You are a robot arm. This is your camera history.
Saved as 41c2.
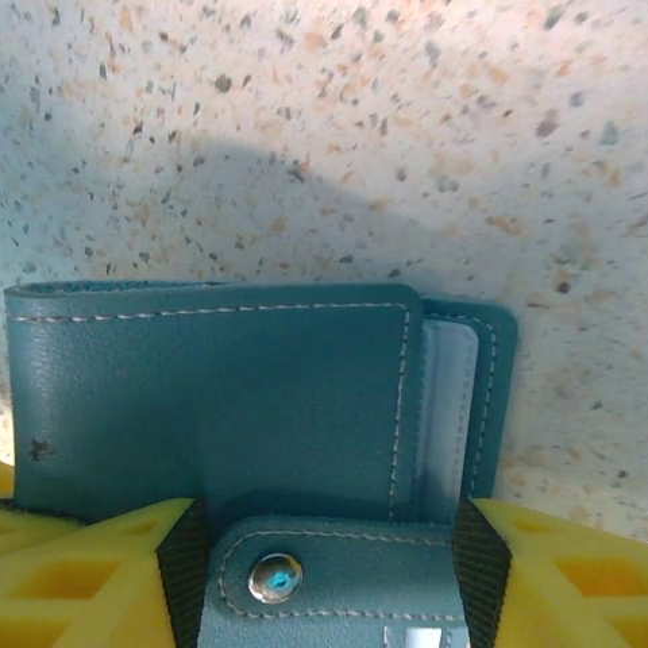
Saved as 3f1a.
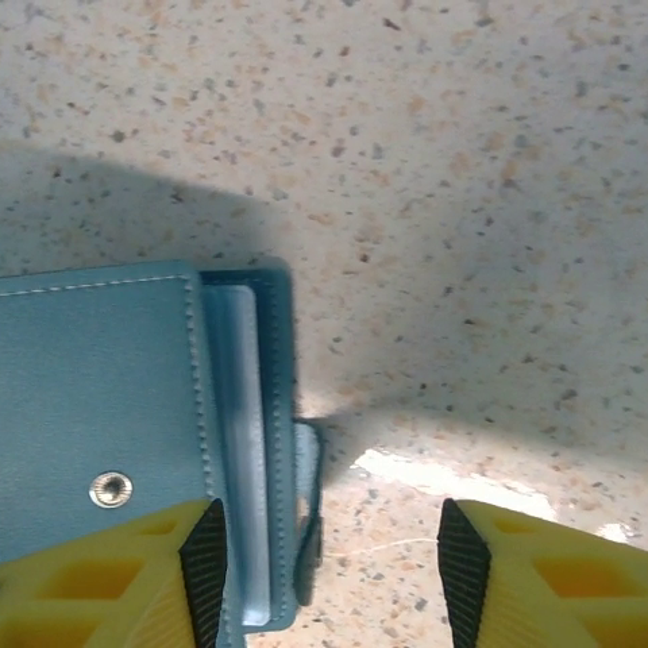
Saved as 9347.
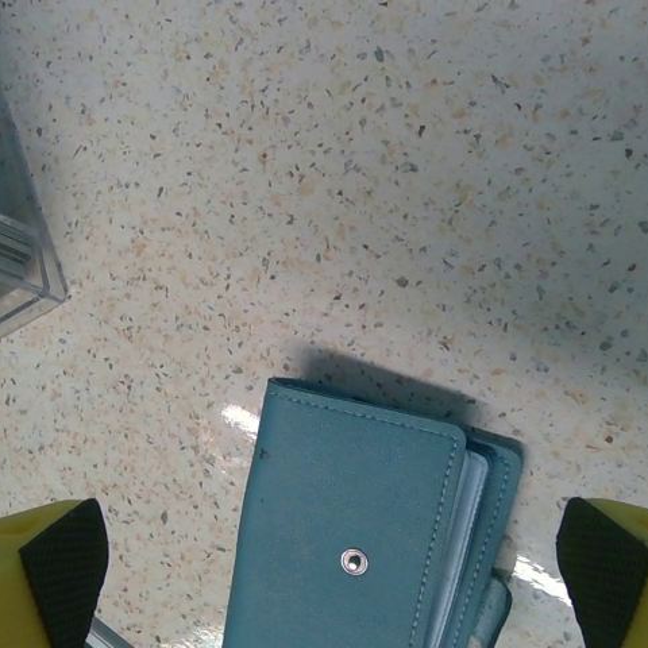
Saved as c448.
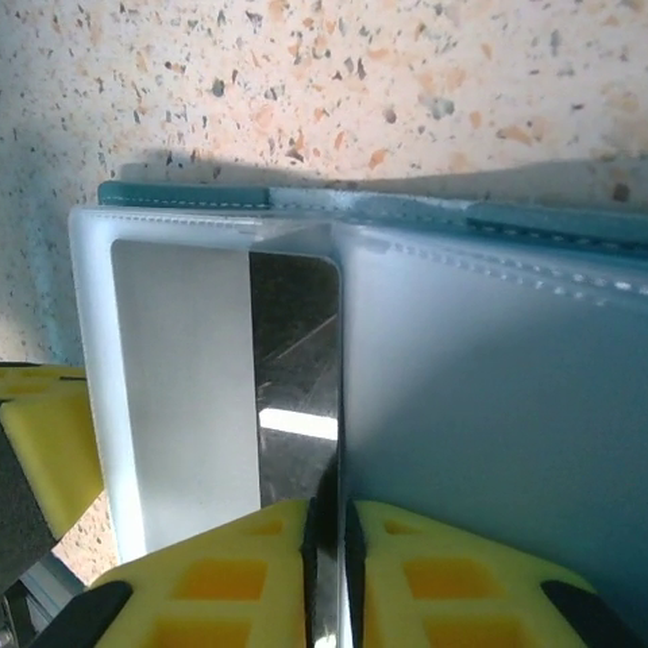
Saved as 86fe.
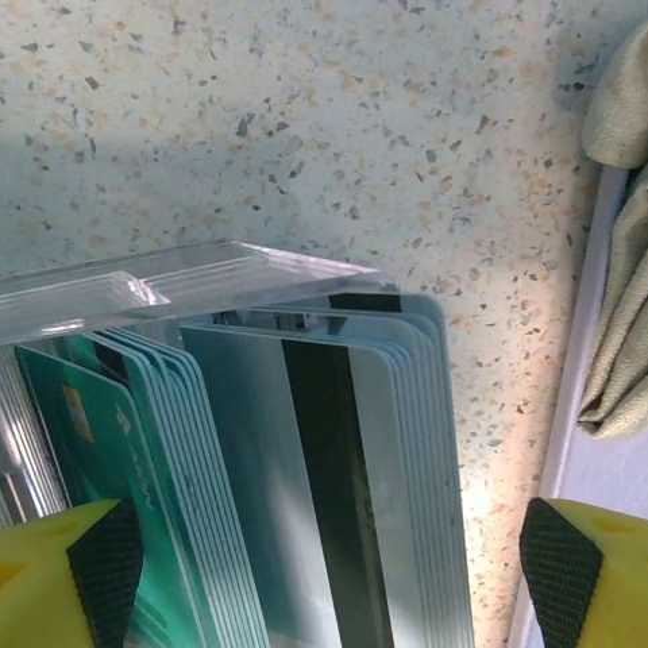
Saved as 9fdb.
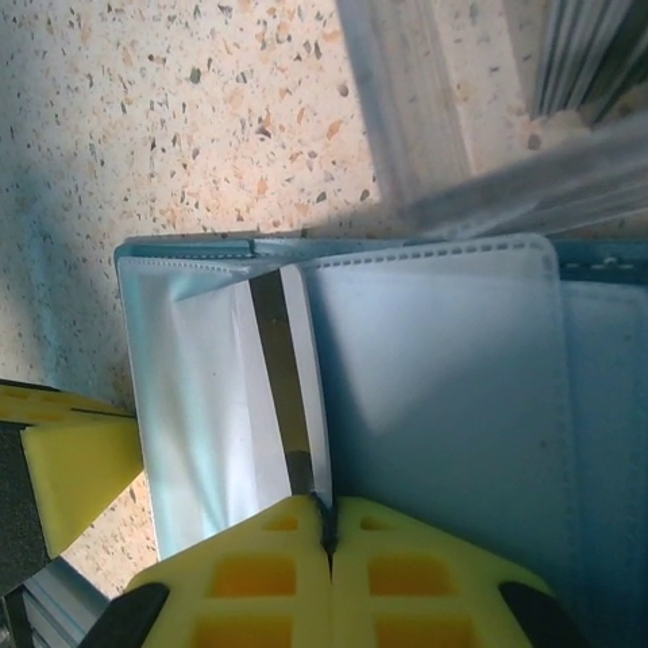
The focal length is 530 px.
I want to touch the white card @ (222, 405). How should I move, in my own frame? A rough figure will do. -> left: 0.03 meters, then up: 0.00 meters, then forward: 0.04 meters
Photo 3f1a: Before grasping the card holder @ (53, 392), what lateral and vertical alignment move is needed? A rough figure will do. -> left: 0.06 meters, then up: 0.01 meters
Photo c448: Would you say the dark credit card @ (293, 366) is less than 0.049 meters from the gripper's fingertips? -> yep
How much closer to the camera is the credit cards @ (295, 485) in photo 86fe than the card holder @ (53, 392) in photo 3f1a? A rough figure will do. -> 0.03 meters
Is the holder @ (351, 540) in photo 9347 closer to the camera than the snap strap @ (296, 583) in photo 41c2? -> nope
